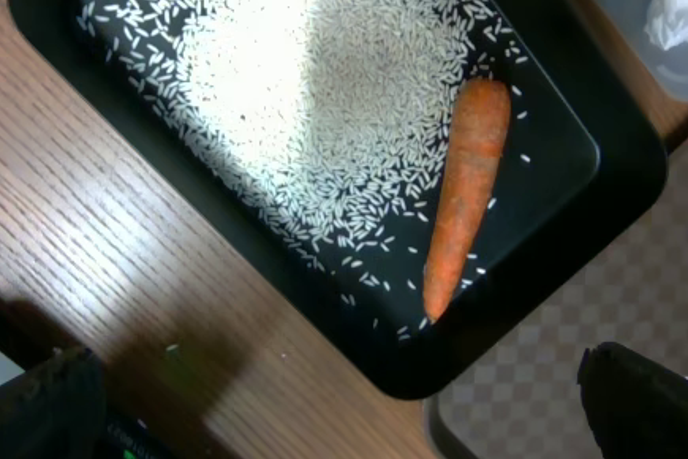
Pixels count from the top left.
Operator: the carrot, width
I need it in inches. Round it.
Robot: 1 in.
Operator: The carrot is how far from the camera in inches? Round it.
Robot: 10 in.
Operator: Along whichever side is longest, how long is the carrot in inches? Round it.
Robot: 5 in.
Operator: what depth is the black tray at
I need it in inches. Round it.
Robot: 11 in.
